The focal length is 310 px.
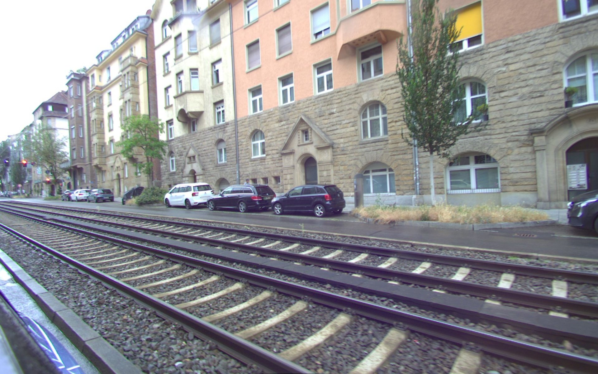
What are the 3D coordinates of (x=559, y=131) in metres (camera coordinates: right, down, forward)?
(10.07, -2.03, 11.81)

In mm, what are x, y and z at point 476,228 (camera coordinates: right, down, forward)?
(5563, 1263, 9493)

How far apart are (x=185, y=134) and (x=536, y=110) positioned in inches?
1037

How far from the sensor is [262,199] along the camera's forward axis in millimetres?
16652

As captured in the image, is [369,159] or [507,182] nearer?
[507,182]

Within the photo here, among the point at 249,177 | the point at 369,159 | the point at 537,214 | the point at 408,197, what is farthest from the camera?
the point at 249,177

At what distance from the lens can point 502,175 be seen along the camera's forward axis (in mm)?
13038

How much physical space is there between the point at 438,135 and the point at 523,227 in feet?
13.1

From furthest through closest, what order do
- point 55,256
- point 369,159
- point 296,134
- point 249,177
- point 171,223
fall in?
point 249,177, point 296,134, point 369,159, point 171,223, point 55,256

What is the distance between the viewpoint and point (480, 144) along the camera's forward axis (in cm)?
1355

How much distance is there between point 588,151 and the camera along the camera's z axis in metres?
11.7

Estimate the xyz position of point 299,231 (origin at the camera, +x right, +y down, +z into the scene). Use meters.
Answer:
(0.16, 1.31, 9.27)

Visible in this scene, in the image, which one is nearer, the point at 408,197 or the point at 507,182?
the point at 507,182

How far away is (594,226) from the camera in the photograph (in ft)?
26.0

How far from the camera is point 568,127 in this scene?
38.2 ft

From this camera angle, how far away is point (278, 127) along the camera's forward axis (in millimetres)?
21464

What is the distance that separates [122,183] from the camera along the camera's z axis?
130 feet

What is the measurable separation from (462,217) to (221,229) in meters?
7.81

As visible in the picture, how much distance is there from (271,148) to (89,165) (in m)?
40.0

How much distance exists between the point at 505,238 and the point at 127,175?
39.8m

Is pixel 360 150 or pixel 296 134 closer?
pixel 360 150

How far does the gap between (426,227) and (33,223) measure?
60.6 feet

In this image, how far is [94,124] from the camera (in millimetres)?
43890
